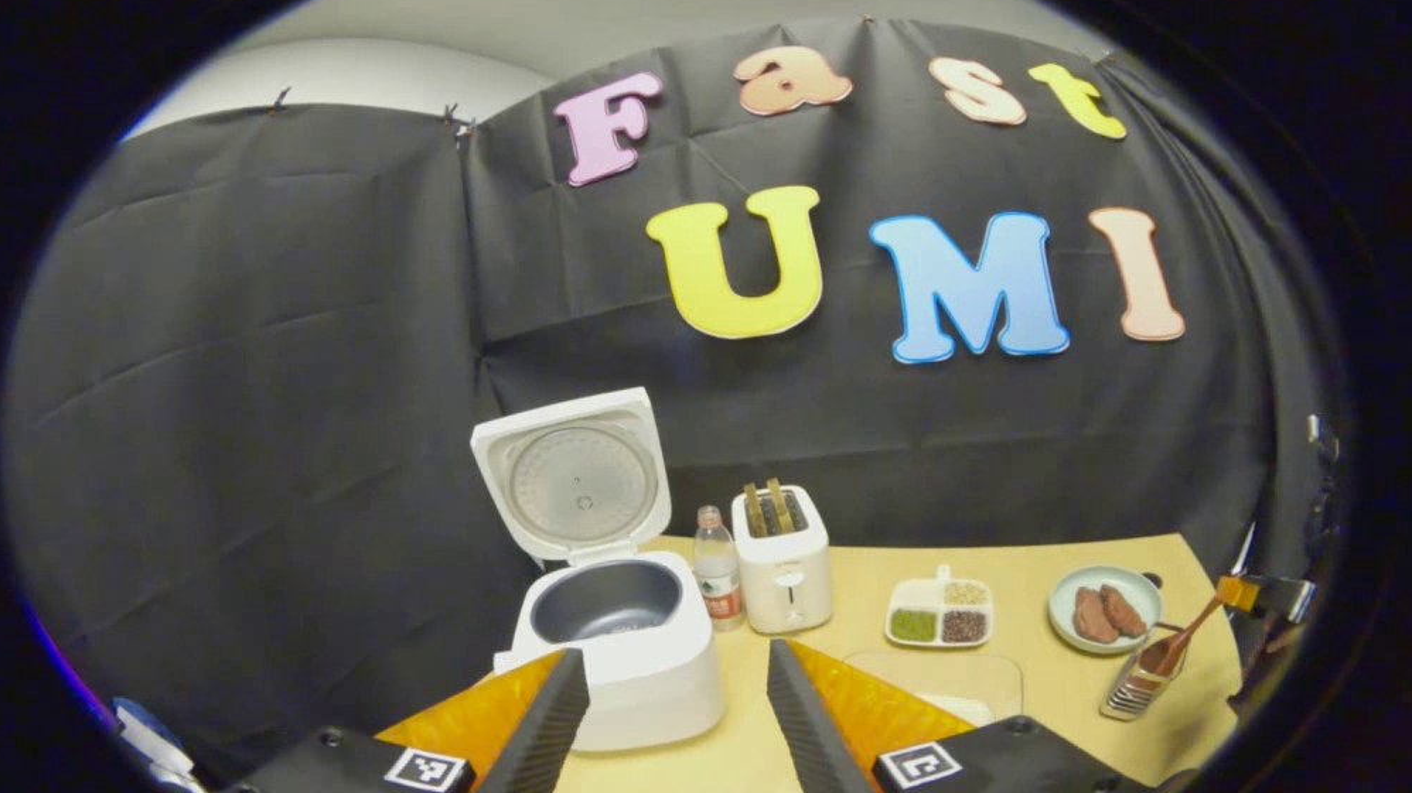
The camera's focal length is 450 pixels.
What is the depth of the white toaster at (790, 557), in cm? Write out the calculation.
True span ~ 12.6 cm
Endpoints: (740, 566), (827, 551)
Span in pixels = sqrt((827 - 740)**2 + (566 - 551)**2) = 88 px
Depth = focal length * true span / span in pixels = 450 * 12.6 / 88 = 64.4 cm
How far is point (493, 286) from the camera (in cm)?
106.3
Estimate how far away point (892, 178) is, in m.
0.615
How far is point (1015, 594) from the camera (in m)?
0.550
